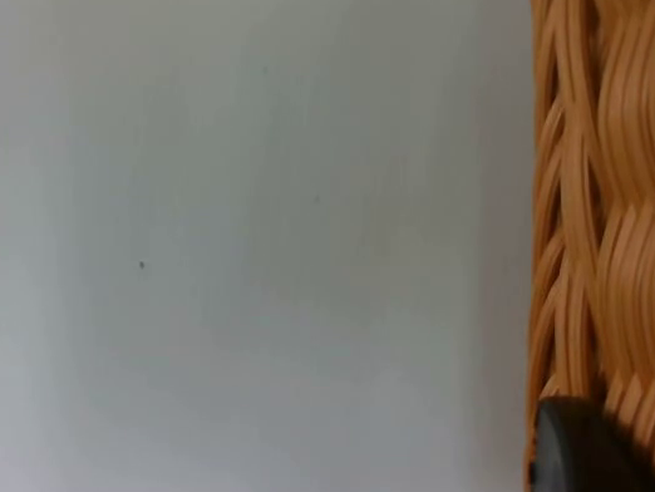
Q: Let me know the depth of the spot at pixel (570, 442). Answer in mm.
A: 125 millimetres.
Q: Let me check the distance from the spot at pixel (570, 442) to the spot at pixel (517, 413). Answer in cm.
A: 15.6 centimetres.
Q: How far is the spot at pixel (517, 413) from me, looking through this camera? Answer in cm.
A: 27.6 centimetres.
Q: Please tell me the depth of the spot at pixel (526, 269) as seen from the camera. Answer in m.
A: 0.271 metres.
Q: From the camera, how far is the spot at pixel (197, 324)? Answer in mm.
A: 232 millimetres.
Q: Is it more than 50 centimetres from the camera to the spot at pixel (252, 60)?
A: Nope.
